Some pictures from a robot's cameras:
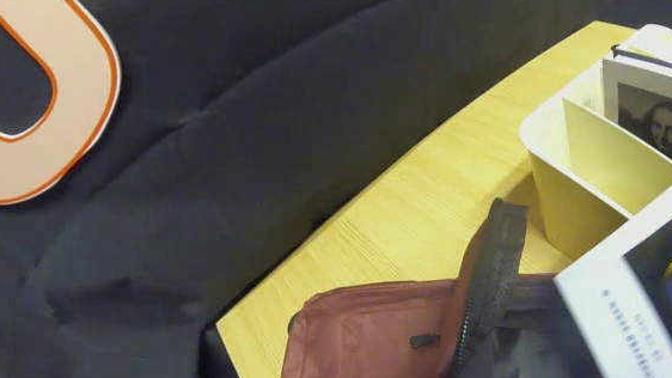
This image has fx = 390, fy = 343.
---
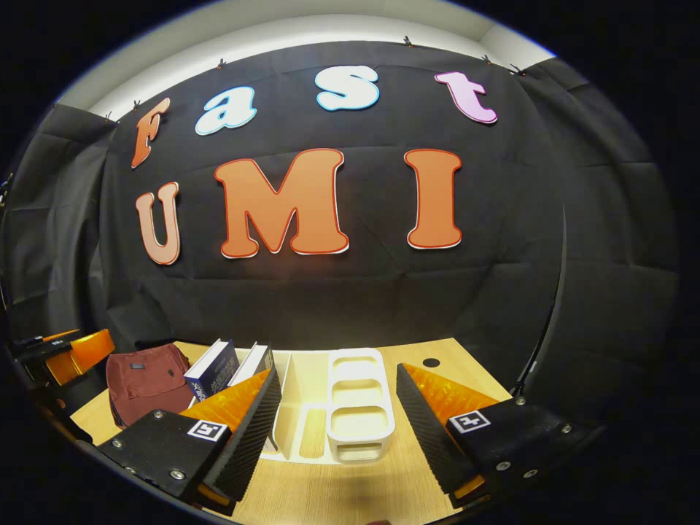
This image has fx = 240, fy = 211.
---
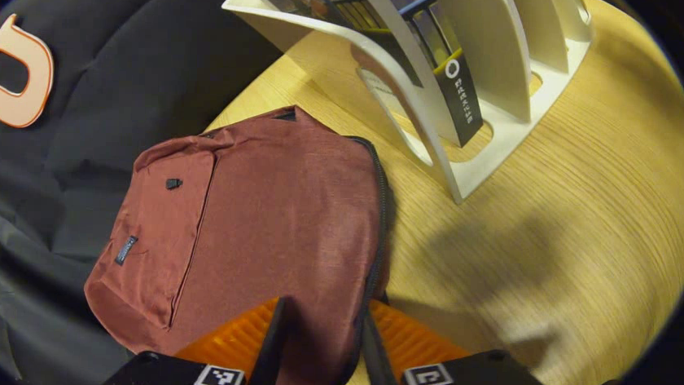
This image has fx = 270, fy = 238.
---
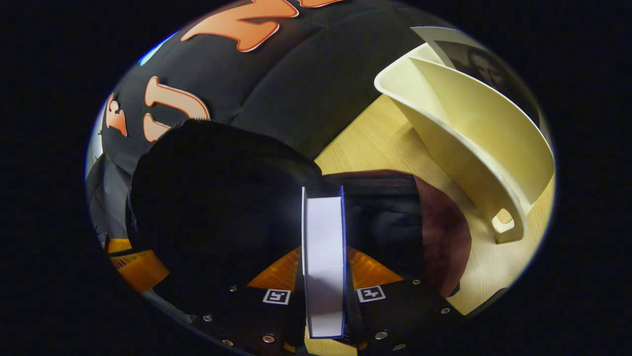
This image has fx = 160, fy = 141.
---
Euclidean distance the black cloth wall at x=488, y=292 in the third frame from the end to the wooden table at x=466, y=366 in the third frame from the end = 26.6cm
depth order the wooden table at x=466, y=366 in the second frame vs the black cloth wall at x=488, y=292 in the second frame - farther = The black cloth wall
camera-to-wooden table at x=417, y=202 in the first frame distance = 60.7cm
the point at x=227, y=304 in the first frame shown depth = 67.1cm
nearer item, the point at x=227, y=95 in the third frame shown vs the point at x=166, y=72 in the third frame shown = The point at x=166, y=72 in the third frame shown
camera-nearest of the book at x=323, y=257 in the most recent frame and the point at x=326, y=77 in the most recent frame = The book at x=323, y=257 in the most recent frame
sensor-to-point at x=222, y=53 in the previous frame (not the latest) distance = 38.9cm
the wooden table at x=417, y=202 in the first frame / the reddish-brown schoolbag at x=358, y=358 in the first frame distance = 33.3cm
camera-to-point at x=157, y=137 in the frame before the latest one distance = 45.0cm
